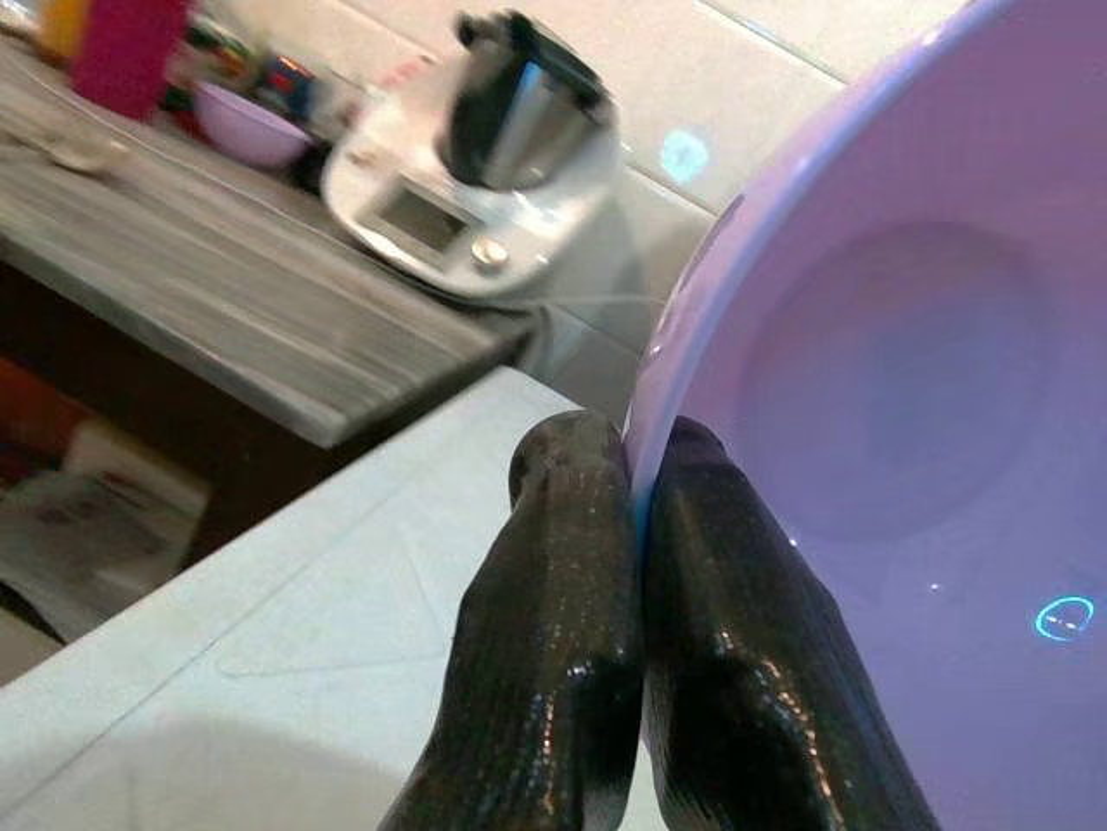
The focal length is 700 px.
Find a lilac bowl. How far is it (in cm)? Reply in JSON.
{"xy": [251, 134], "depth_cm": 90.1}
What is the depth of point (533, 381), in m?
0.716
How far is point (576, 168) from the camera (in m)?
0.834
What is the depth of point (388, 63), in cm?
102.4
